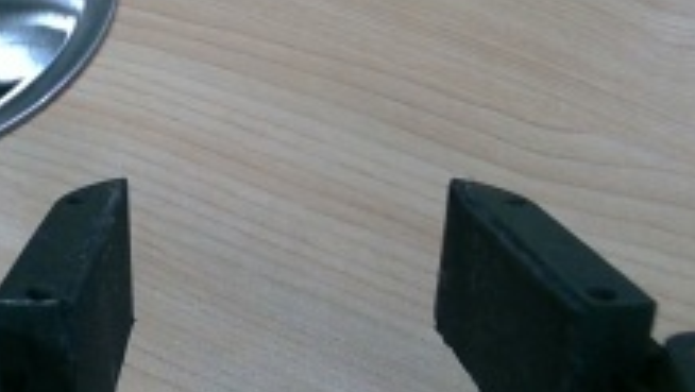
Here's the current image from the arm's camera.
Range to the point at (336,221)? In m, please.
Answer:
~0.186 m.
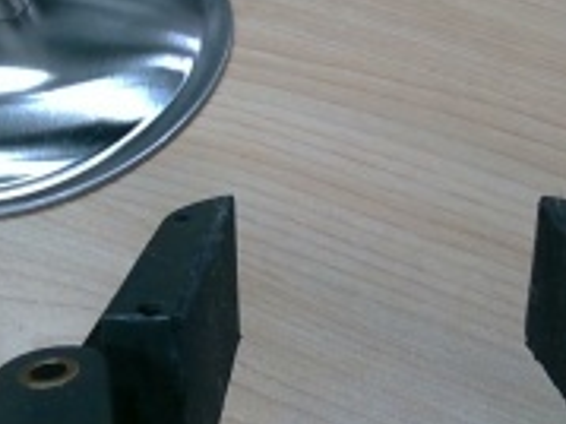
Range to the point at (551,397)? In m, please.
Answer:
~0.160 m.
